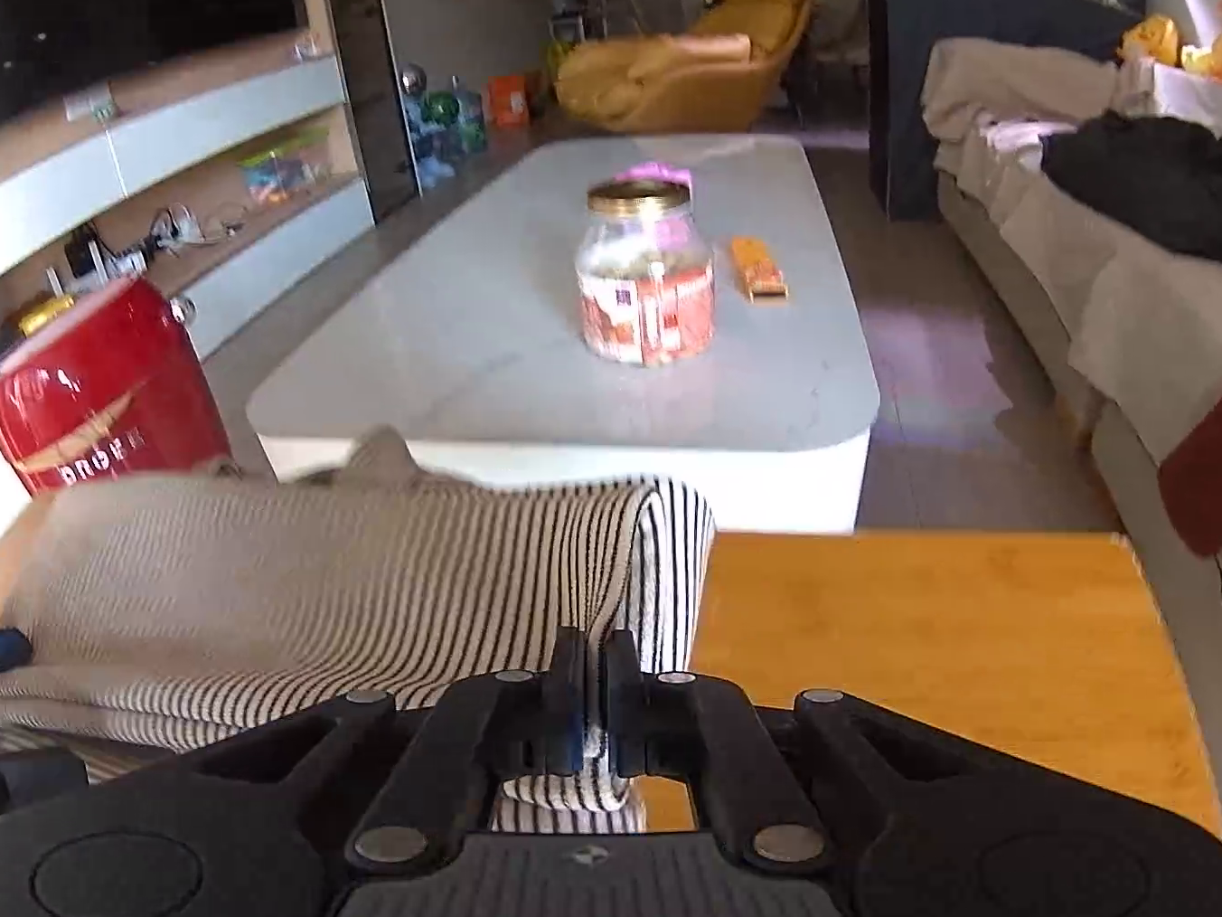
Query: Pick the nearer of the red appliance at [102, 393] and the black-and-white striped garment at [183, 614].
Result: the black-and-white striped garment
